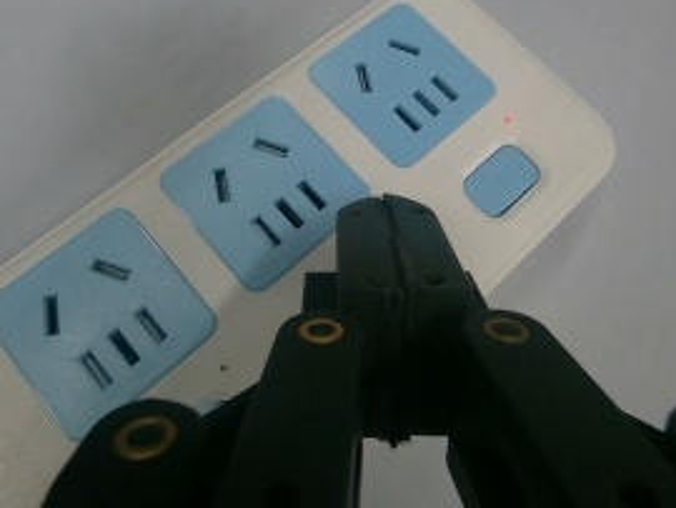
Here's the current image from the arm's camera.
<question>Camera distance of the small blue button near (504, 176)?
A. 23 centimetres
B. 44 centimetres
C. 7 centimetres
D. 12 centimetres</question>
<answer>D</answer>
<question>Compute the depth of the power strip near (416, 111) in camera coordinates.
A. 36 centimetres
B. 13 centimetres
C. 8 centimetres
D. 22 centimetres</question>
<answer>B</answer>
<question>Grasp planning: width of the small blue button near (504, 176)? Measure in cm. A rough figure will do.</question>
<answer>1 centimetre.</answer>
